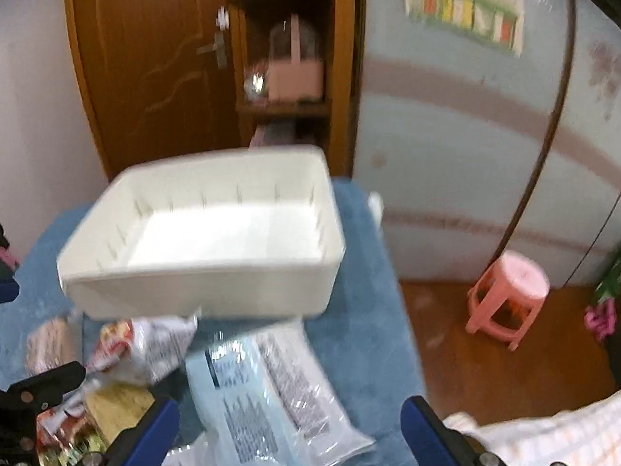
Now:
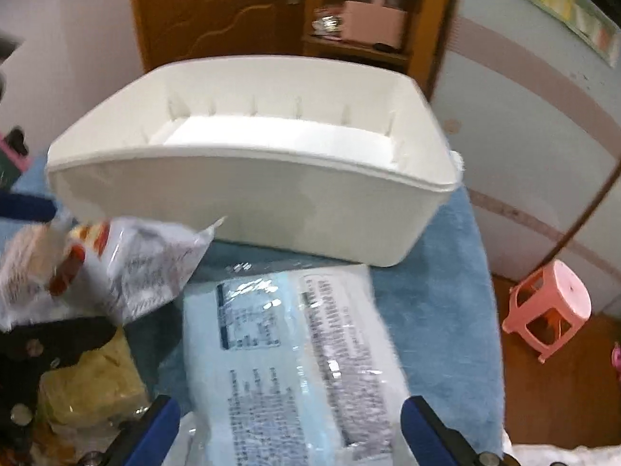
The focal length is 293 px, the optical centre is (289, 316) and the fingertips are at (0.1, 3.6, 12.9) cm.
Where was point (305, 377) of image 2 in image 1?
[267, 396]
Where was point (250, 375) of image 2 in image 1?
[234, 400]
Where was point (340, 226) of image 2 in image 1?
[275, 298]
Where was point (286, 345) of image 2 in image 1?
[253, 379]
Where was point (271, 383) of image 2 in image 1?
[247, 402]
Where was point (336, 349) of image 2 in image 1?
[283, 377]
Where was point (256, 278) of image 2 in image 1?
[228, 342]
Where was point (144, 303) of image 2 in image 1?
[162, 369]
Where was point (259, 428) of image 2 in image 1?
[245, 427]
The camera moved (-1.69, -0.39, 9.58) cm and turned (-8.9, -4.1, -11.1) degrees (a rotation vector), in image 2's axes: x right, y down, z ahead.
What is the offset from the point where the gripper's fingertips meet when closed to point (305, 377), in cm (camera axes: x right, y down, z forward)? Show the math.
Same point in image 1: (267, 396)
Lens distortion: too large to triangulate
Estimated depth ≈ 13.3 cm
Right of the camera = (x − centre x) × depth / focal length = (305 − 289) × 13.3 / 293 = 0.7 cm
Down from the camera = (y − centre y) × depth / focal length = (377 − 316) × 13.3 / 293 = 2.8 cm
Offset = (right, down, depth) − fingertips = (0.7, 2.8, 13.3) − (0.1, 3.6, 12.9) = (0.6, -0.8, 0.4) cm
Would closing now pinch that exact spot? maybe
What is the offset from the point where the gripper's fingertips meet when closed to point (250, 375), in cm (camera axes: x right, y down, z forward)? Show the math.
Same point in image 1: (234, 400)
Lens distortion: too large to triangulate
Estimated depth ≈ 13.0 cm
Right of the camera = (x − centre x) × depth / focal length = (250 − 289) × 13.0 / 293 = -1.7 cm
Down from the camera = (y − centre y) × depth / focal length = (375 − 316) × 13.0 / 293 = 2.6 cm
Offset = (right, down, depth) − fingertips = (-1.7, 2.6, 13.0) − (0.1, 3.6, 12.9) = (-1.8, -1.0, 0.1) cm
Would closing now pinch that exact spot? yes
